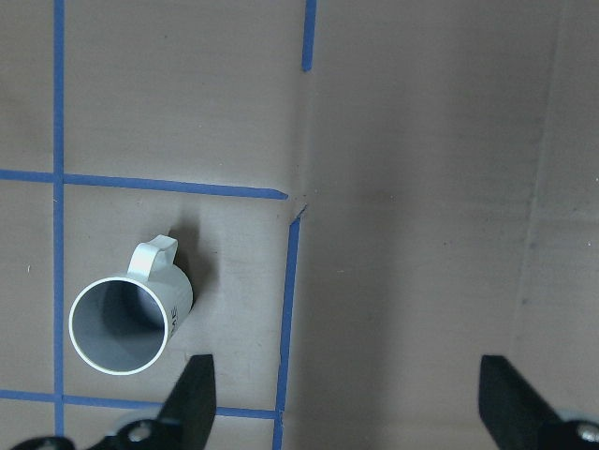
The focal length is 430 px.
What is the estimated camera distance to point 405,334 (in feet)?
1.492

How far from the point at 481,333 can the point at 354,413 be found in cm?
16.0

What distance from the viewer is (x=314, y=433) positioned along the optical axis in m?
0.470

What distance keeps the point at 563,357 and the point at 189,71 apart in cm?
48.4

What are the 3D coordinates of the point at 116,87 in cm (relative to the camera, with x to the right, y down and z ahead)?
(-18.2, -13.3, 42.1)

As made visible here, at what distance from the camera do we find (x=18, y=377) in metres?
0.462

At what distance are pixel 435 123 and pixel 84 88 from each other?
345 mm

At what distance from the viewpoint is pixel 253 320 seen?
454 mm

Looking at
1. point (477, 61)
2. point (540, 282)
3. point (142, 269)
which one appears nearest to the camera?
point (142, 269)

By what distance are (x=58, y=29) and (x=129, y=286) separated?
0.259m

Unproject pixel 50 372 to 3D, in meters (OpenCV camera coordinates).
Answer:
(-0.271, 0.159, 0.462)

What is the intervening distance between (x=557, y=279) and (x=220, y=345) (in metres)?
0.357

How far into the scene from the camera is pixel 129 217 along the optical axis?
43.9 cm

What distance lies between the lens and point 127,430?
0.331 ft

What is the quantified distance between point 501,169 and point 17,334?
0.529 meters

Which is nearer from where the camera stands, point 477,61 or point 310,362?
point 477,61

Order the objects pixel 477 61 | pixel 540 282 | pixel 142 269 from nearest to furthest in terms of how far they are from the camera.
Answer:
pixel 142 269
pixel 477 61
pixel 540 282

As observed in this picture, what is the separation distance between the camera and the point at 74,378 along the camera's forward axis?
463 millimetres

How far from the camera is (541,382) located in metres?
0.461

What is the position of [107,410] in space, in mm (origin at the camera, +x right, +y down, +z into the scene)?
(-213, 202, 468)

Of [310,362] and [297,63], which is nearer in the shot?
[297,63]

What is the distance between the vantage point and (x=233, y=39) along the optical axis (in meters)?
0.415

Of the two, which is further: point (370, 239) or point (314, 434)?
point (314, 434)
